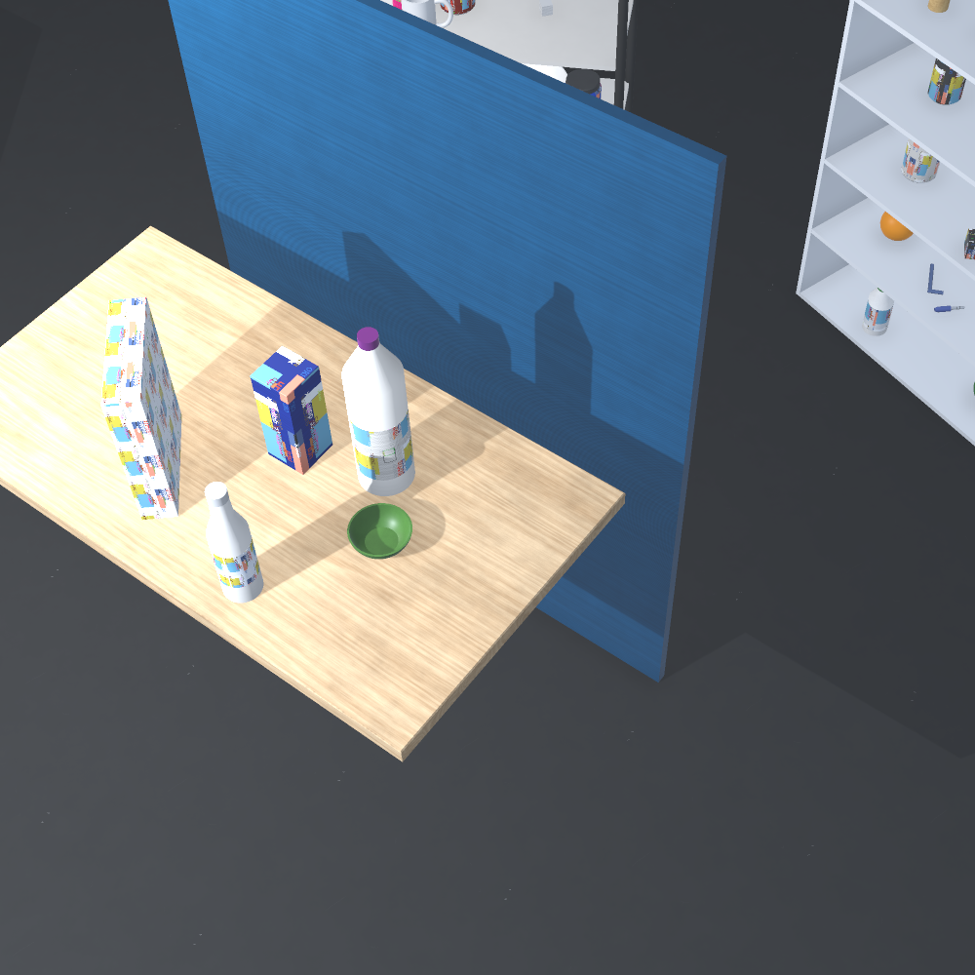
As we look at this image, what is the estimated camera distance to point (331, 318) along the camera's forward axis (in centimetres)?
285.0

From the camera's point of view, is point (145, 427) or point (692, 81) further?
point (692, 81)

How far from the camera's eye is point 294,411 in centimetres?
224.4

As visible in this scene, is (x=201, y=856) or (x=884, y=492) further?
(x=884, y=492)

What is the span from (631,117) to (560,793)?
136.5 centimetres

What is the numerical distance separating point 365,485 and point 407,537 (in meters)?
0.12

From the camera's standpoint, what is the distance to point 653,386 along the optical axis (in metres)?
2.37

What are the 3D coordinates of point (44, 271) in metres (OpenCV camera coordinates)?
(-1.082, -0.527, 3.753)

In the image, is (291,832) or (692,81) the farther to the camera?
(692,81)

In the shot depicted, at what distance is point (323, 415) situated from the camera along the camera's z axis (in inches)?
91.28

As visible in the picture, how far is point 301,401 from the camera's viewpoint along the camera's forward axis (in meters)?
2.25

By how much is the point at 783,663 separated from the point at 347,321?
1.08m

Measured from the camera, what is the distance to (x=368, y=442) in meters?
2.22

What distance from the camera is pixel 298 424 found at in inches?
89.40

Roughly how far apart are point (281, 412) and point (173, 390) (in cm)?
22.2

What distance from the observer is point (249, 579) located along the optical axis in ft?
7.15

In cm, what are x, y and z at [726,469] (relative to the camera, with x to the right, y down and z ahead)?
(51.8, -3.9, 332.3)

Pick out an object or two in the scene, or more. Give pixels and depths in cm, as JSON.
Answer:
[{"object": "box", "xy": [292, 409], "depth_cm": 223.5}]
